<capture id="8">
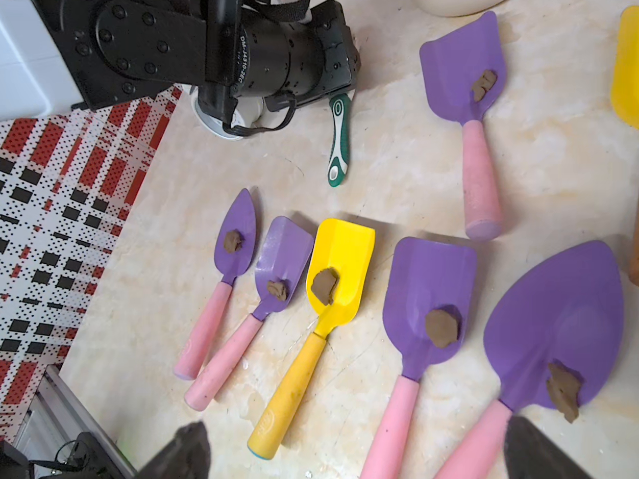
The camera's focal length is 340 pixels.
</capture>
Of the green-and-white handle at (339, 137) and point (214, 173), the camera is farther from point (214, 173).
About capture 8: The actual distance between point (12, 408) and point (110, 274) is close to 0.254 metres.
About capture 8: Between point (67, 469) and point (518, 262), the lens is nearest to point (518, 262).
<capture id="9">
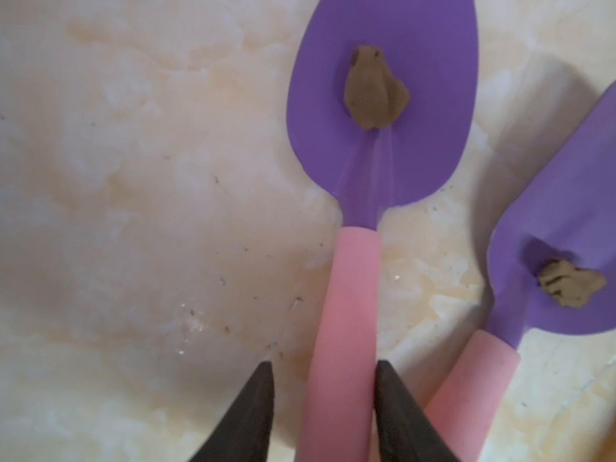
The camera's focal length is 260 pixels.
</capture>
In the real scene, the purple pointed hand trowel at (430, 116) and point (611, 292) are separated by 0.107 metres, point to point.
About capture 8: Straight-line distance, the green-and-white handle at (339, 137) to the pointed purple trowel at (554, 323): 0.266 metres.
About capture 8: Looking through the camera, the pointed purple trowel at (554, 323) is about 0.208 metres away.
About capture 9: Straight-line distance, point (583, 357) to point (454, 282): 0.073 metres.
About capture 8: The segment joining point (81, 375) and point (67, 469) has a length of 0.155 metres.
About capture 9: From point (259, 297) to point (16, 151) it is 0.107 metres.
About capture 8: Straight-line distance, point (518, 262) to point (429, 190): 0.099 metres.
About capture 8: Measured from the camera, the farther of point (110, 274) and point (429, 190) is point (110, 274).
